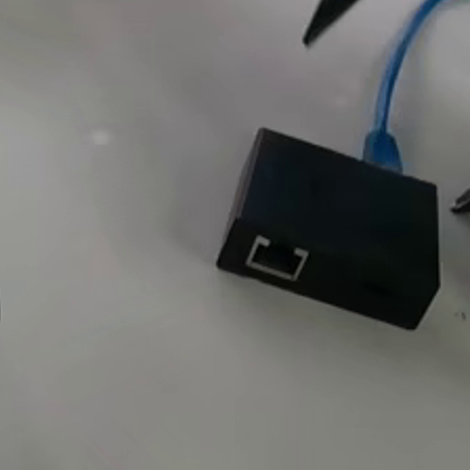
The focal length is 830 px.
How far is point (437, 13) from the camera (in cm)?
32.8
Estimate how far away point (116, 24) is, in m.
0.261
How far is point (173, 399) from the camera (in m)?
0.164
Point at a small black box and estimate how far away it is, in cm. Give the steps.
Location: (334, 229)
Endpoints: (238, 197), (437, 262)
Size in the image = sqrt((437 - 238)**2 + (262 - 197)**2) = 209 px
Actual size ~ 5.1 cm
Depth = focal length * actual size / size in the image = 830 * 5.1 / 209 = 20.3 cm
